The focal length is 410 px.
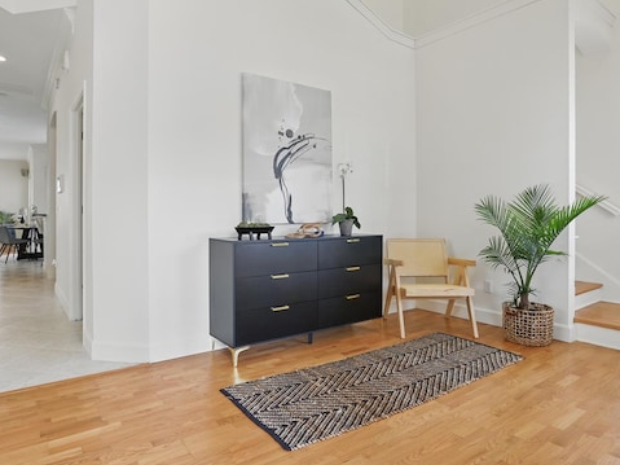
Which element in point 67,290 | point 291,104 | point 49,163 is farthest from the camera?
point 49,163

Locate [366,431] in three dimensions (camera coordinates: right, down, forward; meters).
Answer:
(0.29, 1.00, 2.10)

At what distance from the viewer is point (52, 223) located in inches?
256

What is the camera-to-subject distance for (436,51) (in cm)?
459

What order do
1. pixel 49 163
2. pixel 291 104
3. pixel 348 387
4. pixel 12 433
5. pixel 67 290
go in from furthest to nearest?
1. pixel 49 163
2. pixel 67 290
3. pixel 291 104
4. pixel 348 387
5. pixel 12 433

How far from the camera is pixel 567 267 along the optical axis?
357cm

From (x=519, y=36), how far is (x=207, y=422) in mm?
4141

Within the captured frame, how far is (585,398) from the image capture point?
249cm

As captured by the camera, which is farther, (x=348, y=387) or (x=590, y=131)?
(x=590, y=131)

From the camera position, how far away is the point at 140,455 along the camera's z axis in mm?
1867

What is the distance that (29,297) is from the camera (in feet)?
16.8

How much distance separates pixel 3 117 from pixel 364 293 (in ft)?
27.8

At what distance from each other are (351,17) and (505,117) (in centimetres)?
186

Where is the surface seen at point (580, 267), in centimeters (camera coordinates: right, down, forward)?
(294, 37, 454)

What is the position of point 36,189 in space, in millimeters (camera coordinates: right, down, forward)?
(-7190, -1132, 10511)

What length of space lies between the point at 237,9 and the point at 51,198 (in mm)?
4909

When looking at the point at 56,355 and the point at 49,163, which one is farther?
the point at 49,163

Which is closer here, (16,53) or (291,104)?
(291,104)

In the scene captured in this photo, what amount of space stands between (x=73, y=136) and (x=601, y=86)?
5397mm

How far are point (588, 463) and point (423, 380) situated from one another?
997mm

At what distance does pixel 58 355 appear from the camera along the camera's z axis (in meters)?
3.07

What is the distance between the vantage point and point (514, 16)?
12.7ft

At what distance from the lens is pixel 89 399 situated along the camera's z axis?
240cm
